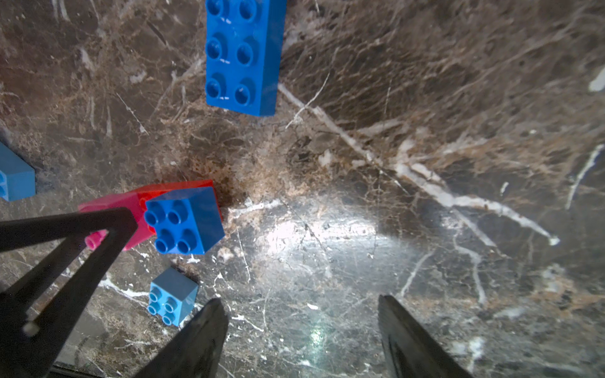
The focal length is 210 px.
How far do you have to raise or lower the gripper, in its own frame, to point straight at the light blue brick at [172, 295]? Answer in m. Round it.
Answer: It's 0.06 metres down.
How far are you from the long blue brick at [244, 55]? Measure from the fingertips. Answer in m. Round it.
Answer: Estimated at 0.11 metres.
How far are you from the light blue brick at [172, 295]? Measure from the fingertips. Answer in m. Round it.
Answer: Estimated at 0.14 metres.
